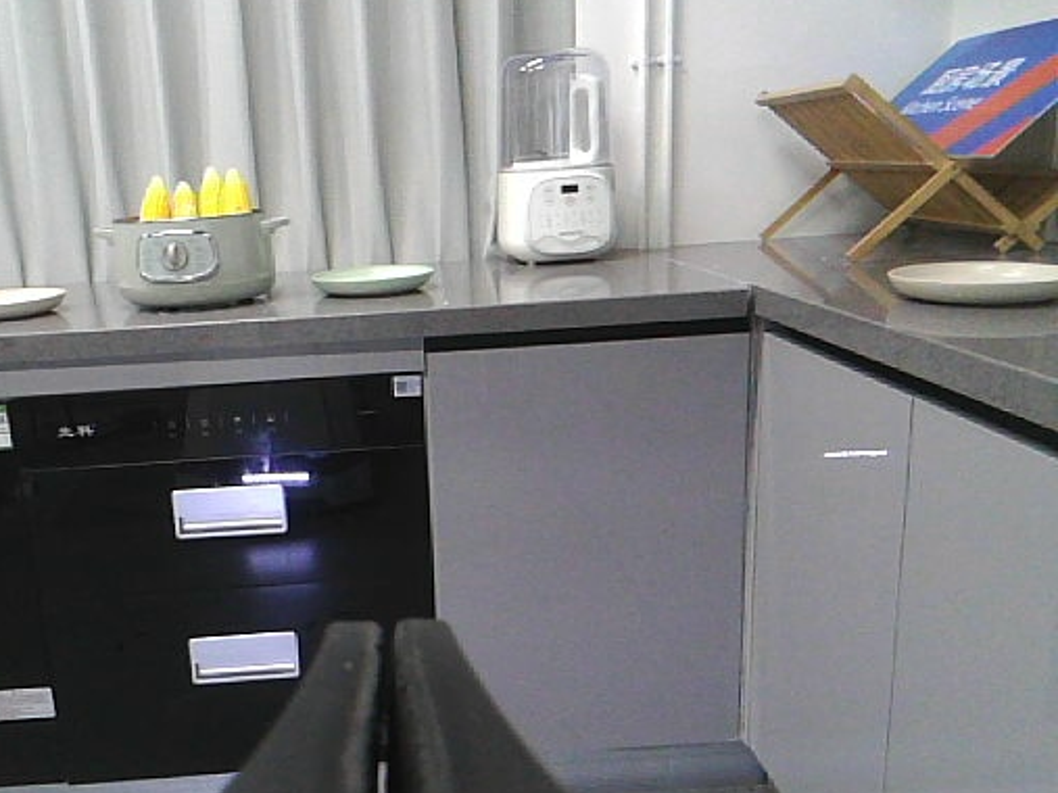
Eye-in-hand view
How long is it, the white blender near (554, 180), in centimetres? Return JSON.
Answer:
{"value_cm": 36.0}
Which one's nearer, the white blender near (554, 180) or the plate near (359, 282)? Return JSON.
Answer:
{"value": "plate"}
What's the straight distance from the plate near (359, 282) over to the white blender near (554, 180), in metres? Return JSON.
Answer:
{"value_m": 0.454}
